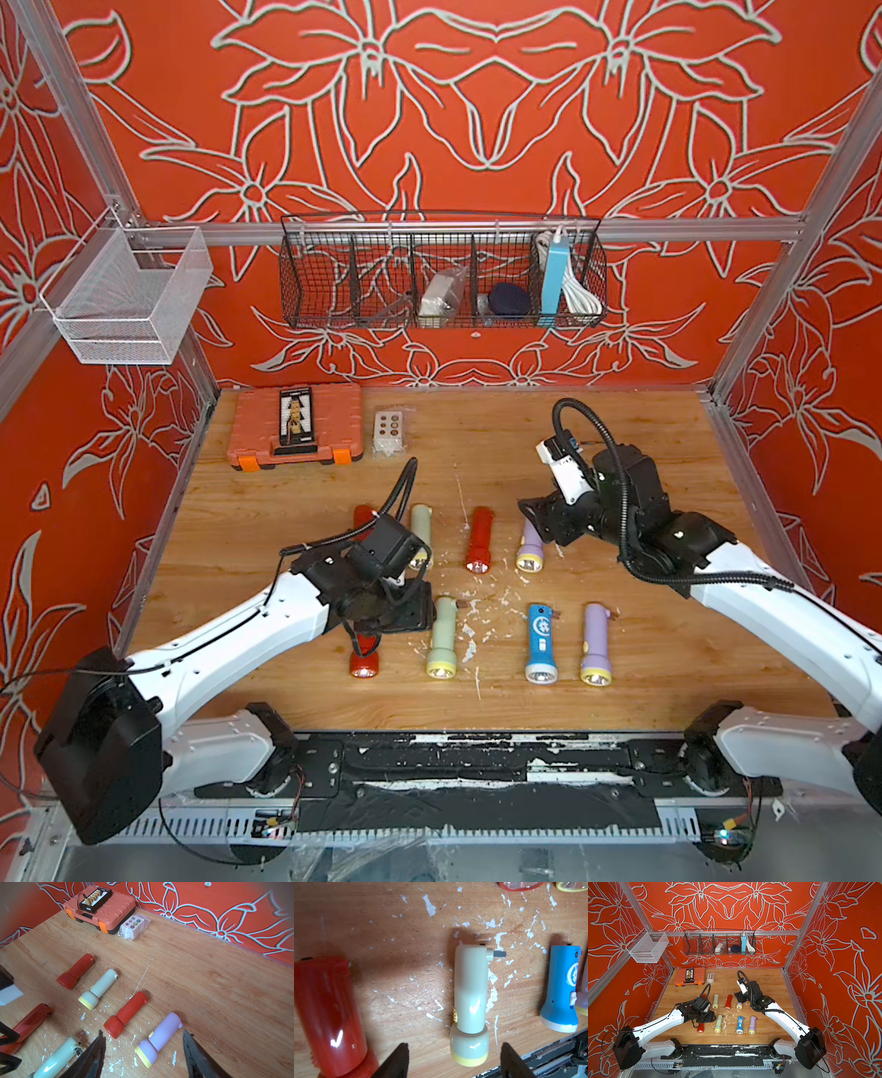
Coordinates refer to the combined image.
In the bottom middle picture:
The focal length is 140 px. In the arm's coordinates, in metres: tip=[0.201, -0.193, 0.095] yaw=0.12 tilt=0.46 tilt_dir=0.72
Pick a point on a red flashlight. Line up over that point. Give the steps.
Red flashlight: pixel (324, 1012)
Where the gripper would land: (427, 999)
Error right in the picture ≈ -0.084 m
Error up in the picture ≈ 0.016 m (measured parallel to the ground, though from here the point appears below the landing spot)
Picture right, in the arm's axes = (cos(yaw), sin(yaw)) = (cos(0.12), sin(0.12)) = (0.993, 0.120)
Picture up, in the arm's axes = (-sin(yaw), cos(yaw)) = (-0.120, 0.993)
Move = error right × picture right + error up × picture up = -0.084 × (0.993, 0.120) + 0.016 × (-0.120, 0.993) = (-0.085, 0.006) m
Goal = tip + move = (0.201, -0.193) + (-0.085, 0.006) = (0.116, -0.187) m
Distance to move = √((-0.085)² + 0.006²) = 0.085 m
Already lined up (within 0.02 m)? 0.085 ≥ 0.02, so no
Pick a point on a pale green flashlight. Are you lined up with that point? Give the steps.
Pale green flashlight: pixel (470, 986)
Where the gripper would land: (427, 999)
Error right in the picture ≈ 0.038 m
Error up in the picture ≈ 0.021 m
Picture right, in the arm's axes = (cos(yaw), sin(yaw)) = (cos(0.12), sin(0.12)) = (0.993, 0.120)
Picture up, in the arm's axes = (-sin(yaw), cos(yaw)) = (-0.120, 0.993)
Move = error right × picture right + error up × picture up = 0.038 × (0.993, 0.120) + 0.021 × (-0.120, 0.993) = (0.035, 0.025) m
Goal = tip + move = (0.201, -0.193) + (0.035, 0.025) = (0.236, -0.168) m
Distance to move = √(0.035² + 0.025²) = 0.043 m
Lined up (within 0.02 m)? 0.043 ≥ 0.02, so no
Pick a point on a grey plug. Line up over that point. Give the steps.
Grey plug: pixel (498, 954)
Where the gripper would land: (427, 999)
Error right in the picture ≈ 0.069 m
Error up in the picture ≈ 0.050 m
Picture right, in the arm's axes = (cos(yaw), sin(yaw)) = (cos(0.12), sin(0.12)) = (0.993, 0.120)
Picture up, in the arm's axes = (-sin(yaw), cos(yaw)) = (-0.120, 0.993)
Move = error right × picture right + error up × picture up = 0.069 × (0.993, 0.120) + 0.050 × (-0.120, 0.993) = (0.063, 0.058) m
Goal = tip + move = (0.201, -0.193) + (0.063, 0.058) = (0.264, -0.135) m
Distance to move = √(0.063² + 0.058²) = 0.086 m
Already lined up (within 0.02 m)? 0.086 ≥ 0.02, so no
